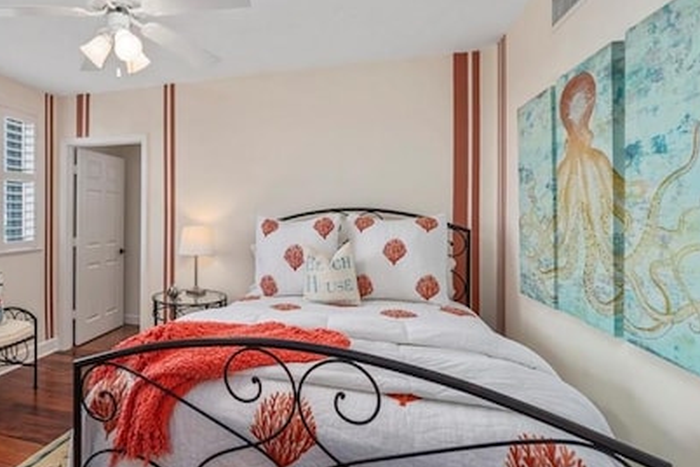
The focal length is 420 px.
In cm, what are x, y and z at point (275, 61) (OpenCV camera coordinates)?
(-58, -132, 304)

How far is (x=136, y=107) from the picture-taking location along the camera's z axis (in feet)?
11.6

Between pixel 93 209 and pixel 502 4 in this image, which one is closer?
pixel 502 4

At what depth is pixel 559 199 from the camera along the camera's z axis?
79.3 inches

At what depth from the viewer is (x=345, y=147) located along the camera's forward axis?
10.7 ft

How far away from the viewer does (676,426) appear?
1407 mm

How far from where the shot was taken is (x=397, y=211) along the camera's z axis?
320 centimetres

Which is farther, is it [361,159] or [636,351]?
[361,159]

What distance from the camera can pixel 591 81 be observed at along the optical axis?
1689mm

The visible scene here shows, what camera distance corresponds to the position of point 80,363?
128cm

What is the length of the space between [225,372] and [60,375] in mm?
2920

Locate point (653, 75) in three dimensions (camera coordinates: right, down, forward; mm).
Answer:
(896, -483, 1338)

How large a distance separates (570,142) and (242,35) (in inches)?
77.3

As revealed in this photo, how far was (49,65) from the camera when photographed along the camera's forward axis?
9.26 ft

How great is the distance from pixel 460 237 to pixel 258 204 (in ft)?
5.22

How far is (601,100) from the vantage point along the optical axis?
1.61 meters

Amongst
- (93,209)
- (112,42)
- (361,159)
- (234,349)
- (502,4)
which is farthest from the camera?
(93,209)

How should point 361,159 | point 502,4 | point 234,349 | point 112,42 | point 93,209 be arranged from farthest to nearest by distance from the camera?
point 93,209 > point 361,159 > point 502,4 > point 112,42 > point 234,349

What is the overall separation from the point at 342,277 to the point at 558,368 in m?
1.13

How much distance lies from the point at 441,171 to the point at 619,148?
5.45 ft

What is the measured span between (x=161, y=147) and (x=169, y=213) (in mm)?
603

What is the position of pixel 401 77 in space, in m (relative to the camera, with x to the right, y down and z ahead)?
(0.37, -1.20, 3.15)

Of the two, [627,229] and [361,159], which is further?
[361,159]
